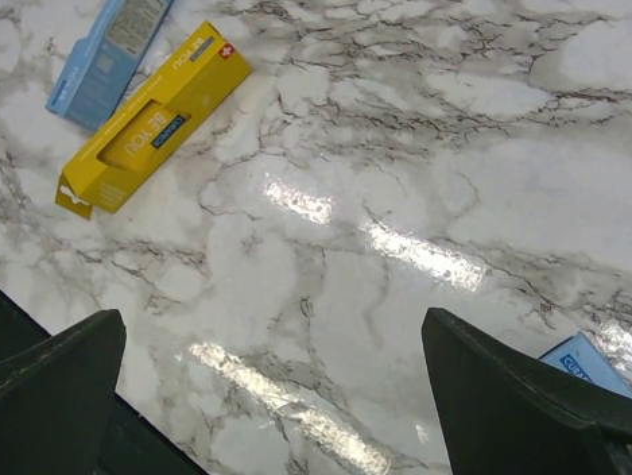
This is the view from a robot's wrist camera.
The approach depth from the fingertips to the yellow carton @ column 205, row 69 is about 26 cm.
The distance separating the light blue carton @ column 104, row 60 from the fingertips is 36 cm.
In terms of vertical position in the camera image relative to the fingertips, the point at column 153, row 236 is further up.
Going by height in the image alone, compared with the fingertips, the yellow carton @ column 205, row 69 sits higher.
